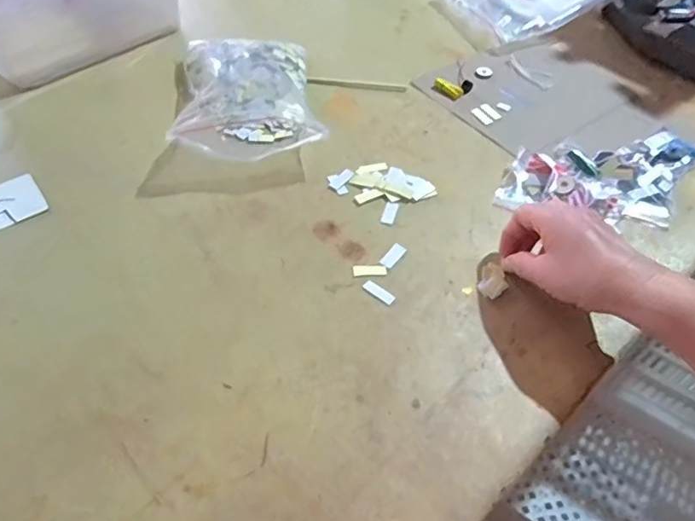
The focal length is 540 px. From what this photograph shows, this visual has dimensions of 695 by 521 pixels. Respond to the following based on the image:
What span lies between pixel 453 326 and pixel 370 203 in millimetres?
151

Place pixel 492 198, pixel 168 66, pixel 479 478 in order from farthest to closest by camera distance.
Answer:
pixel 168 66 → pixel 492 198 → pixel 479 478

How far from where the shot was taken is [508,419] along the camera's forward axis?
38.1 centimetres

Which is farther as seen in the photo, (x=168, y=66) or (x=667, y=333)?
(x=168, y=66)

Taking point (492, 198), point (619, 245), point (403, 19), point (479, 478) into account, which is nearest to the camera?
point (479, 478)

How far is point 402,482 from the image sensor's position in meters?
0.349

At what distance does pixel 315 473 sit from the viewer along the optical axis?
352 millimetres

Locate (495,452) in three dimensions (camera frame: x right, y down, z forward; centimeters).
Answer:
(10.2, 13.2, 36.5)

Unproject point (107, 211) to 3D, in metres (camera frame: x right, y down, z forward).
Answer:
(-0.218, -0.044, 0.481)

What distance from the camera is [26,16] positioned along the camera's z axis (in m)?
0.543

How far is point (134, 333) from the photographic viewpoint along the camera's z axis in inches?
16.01

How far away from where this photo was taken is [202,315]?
0.426 meters

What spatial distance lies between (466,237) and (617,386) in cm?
51.8

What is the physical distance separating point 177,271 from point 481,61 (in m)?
0.469

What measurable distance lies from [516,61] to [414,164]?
0.242 metres

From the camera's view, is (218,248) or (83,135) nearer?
(218,248)

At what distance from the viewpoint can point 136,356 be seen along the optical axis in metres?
0.395

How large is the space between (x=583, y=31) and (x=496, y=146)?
34.3 cm

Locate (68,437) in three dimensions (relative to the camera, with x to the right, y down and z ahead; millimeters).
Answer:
(-188, 120, 352)

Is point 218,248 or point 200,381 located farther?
point 218,248

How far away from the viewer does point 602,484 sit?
2.527 feet

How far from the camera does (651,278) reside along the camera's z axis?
36.6cm

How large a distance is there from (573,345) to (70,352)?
38.7 centimetres
